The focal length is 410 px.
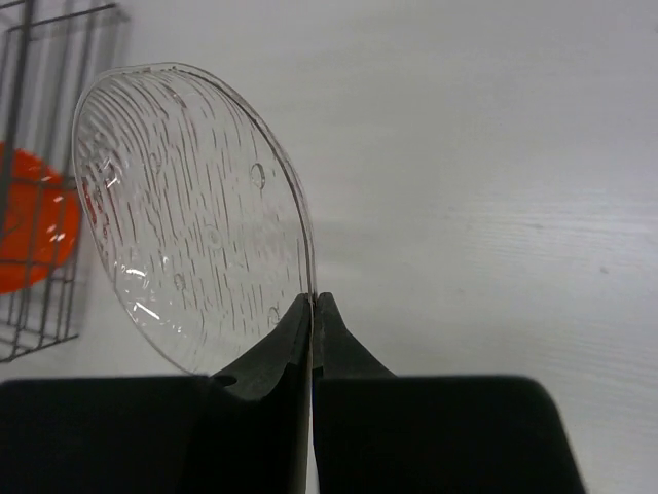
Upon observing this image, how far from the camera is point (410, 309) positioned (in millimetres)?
294

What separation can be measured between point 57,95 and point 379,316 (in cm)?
47.4

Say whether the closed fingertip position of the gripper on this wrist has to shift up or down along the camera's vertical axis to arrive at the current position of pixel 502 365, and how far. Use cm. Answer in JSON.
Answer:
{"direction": "down", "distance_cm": 5.7}

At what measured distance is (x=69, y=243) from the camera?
1.439 ft

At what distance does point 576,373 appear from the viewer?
0.25 m

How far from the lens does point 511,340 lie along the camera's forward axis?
10.46 inches

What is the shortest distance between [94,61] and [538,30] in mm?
461

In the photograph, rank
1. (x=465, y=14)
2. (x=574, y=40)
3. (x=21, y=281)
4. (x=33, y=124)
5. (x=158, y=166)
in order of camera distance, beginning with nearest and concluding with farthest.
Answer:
(x=158, y=166) → (x=574, y=40) → (x=465, y=14) → (x=21, y=281) → (x=33, y=124)

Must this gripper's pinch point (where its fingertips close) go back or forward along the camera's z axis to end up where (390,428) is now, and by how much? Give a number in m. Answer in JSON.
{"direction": "back", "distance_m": 0.118}

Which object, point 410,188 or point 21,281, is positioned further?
point 21,281

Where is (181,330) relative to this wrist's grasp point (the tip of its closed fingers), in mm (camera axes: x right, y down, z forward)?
(-69, 21, 51)

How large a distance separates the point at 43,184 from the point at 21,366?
222 millimetres

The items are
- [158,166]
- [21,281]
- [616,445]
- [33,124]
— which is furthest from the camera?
[33,124]

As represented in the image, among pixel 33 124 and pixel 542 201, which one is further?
pixel 33 124

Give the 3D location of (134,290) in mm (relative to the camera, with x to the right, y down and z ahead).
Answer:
(-98, 20, 200)

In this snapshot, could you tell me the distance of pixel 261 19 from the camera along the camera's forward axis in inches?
14.70

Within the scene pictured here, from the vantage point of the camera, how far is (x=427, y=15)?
30.9 centimetres

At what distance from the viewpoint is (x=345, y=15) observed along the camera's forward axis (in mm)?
338

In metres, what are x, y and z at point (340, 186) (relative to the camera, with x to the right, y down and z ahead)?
(0.008, -0.050, 0.325)

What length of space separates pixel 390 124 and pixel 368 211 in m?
0.07

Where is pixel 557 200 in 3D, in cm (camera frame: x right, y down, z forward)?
(14.7, -3.2, 26.2)

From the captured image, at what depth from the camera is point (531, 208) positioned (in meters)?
0.27

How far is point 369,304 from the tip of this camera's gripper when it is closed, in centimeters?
16.3

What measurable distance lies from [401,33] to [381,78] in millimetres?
38

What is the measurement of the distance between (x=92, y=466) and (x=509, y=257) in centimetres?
27.7

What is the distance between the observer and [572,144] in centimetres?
26.2

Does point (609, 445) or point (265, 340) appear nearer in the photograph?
point (265, 340)
